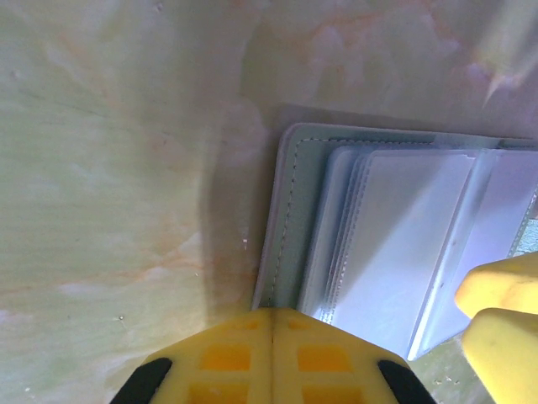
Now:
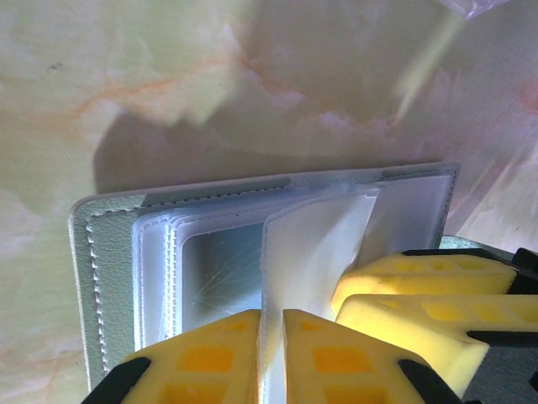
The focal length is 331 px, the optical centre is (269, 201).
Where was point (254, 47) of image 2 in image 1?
out of view
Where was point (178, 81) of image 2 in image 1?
[380, 16]
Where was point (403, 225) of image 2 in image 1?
[512, 186]
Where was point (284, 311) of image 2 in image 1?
moved
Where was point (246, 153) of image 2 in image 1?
[411, 95]
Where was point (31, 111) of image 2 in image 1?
[282, 28]
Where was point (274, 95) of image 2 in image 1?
[440, 40]
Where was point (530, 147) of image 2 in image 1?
out of view
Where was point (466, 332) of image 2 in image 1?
out of view
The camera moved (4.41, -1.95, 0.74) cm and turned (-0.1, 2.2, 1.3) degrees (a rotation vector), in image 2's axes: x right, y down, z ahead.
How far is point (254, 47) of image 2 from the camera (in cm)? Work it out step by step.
Same point in image 1: out of view, so can't triangulate
Depth ≈ 8.3 cm
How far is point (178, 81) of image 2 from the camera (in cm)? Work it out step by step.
Same point in image 1: (380, 16)
Lens distortion: small
Corrected for the turn = (380, 16) rotated by (0.1, -2.2, -1.3) degrees = (362, 15)
Parallax in x = 362 - 178 = 184 px
Pixels from centre = 362 - 269 = 93 px
Depth = (focal length × move right - pixels from centre × move ahead) / parallax = (331 × 4.41 - 93 × 0.74) / 184 = (1459.71 - 68.82) / 184 = 1390.89 / 184 = 7.6 cm
